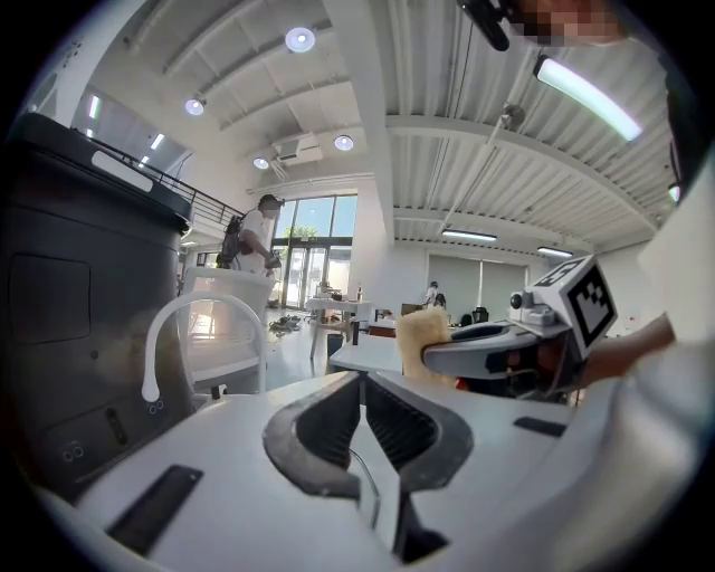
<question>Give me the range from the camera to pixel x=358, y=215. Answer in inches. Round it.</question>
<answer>Roughly 200 inches.</answer>
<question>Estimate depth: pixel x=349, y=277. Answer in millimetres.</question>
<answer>Roughly 5007 millimetres.</answer>
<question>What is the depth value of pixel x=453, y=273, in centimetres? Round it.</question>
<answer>Roughly 464 centimetres.</answer>
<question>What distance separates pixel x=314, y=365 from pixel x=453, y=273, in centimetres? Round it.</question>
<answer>Roughly 454 centimetres.</answer>
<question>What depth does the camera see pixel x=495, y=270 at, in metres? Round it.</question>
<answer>Roughly 4.32 metres.</answer>
